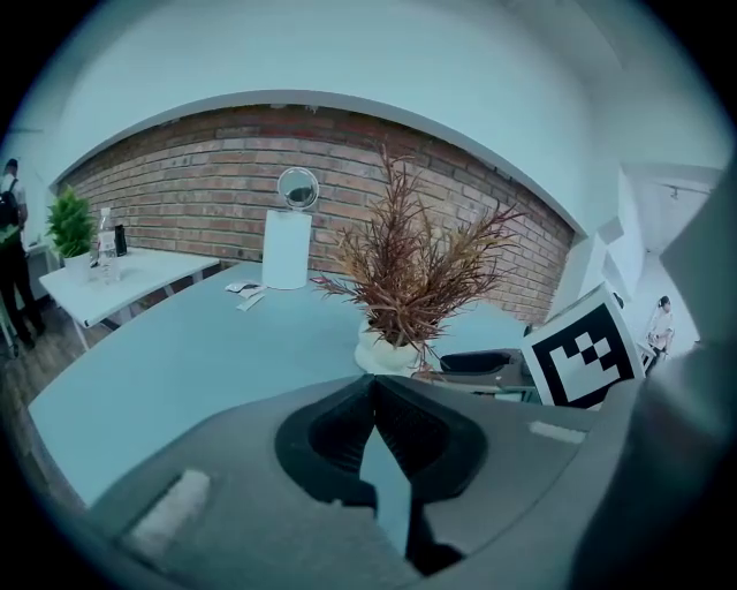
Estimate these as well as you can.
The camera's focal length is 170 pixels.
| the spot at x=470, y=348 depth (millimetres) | 370 |
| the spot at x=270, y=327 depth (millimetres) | 299 |
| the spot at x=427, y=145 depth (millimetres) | 586 |
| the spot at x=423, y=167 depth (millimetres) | 620 |
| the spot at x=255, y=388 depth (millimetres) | 178 |
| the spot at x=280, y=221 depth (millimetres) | 411 |
